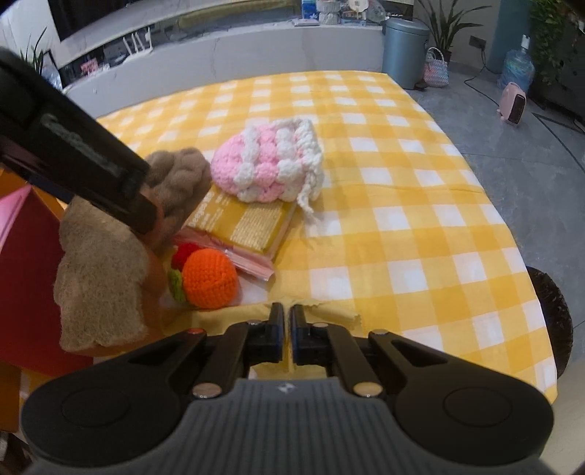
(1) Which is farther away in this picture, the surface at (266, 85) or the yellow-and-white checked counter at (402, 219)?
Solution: The surface at (266, 85).
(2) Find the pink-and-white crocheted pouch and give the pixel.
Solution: (267, 164)
